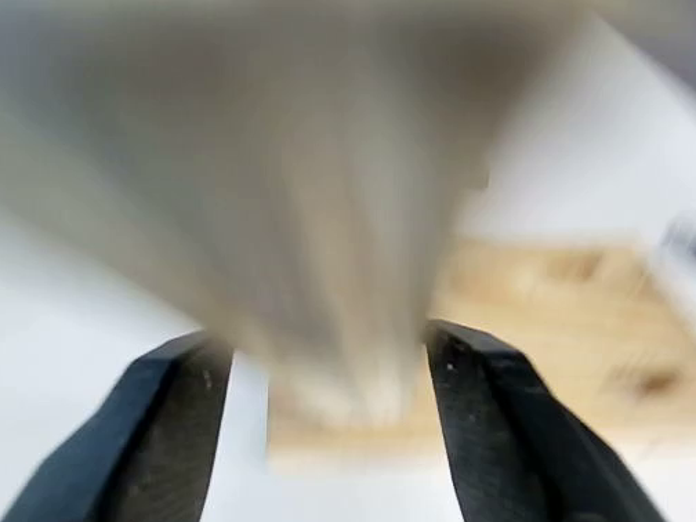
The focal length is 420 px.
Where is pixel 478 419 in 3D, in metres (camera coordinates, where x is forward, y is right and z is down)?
(0.070, 0.022, 0.027)

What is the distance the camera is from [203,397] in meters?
0.08

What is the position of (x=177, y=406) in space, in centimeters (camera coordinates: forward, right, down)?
(6.7, -2.8, 2.4)

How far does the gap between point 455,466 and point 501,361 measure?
0.084 feet

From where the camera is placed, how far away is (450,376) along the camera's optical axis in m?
0.08

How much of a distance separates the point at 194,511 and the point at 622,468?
0.231ft

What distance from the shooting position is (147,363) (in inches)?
2.79

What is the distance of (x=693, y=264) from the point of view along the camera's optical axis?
29.5 cm

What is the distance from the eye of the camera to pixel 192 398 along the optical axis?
0.07 m

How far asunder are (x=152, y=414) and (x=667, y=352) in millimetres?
241

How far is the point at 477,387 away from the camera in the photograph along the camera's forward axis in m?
0.07

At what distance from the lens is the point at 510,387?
6.6 centimetres

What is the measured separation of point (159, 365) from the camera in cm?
7.0

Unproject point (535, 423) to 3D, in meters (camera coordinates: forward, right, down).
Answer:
(0.060, 0.027, 0.024)

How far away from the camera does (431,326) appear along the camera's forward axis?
0.09 metres
